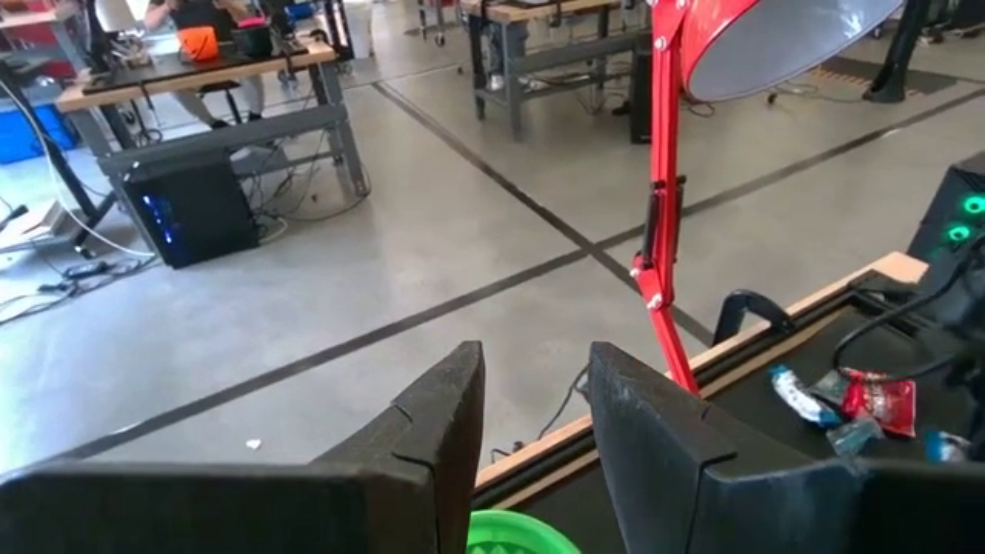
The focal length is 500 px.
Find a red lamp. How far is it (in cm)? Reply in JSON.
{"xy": [733, 45], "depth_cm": 28.6}
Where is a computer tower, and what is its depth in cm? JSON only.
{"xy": [182, 191], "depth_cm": 248.7}
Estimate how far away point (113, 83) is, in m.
2.407
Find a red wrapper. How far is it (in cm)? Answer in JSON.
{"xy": [881, 399], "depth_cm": 57.9}
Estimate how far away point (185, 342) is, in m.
2.152
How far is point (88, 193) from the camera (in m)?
3.125
